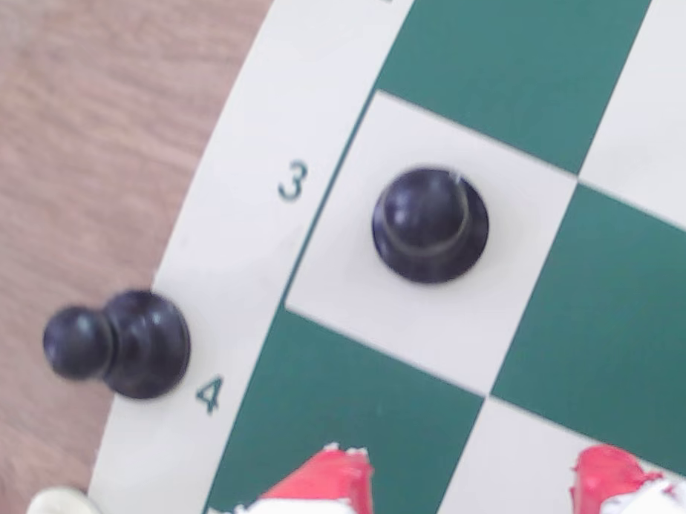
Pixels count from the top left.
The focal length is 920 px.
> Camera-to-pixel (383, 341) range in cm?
Around 15.0 centimetres
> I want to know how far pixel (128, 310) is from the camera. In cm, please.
Around 14.9 centimetres
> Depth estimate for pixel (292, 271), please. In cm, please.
Around 15.3 centimetres
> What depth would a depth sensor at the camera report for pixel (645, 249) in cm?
Around 14.4 centimetres
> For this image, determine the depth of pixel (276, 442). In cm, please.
Around 15.1 centimetres
